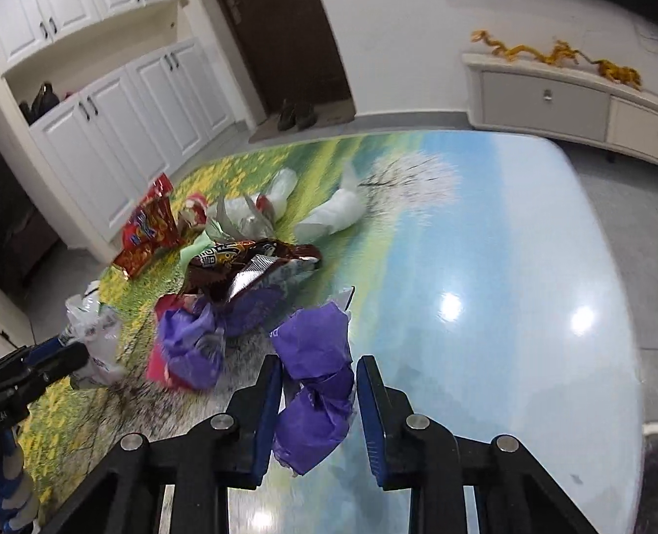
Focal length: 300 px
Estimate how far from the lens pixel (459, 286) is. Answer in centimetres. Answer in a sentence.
The range from the camera to pixel (459, 286) is 18.6 cm.

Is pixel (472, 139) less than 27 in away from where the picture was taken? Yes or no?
yes

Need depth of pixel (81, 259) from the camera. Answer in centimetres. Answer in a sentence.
From the viewpoint of this photo, pixel (81, 259) is 163.7 cm away.

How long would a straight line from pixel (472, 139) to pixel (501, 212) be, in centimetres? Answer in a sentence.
Between pixel (472, 139) and pixel (501, 212), the distance is 14.0 cm.

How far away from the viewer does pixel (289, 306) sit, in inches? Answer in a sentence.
The z-distance from the camera to pixel (289, 306) is 8.4 in.

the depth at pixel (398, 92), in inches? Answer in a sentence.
Pixel (398, 92) lies at roughly 52.7 in from the camera.

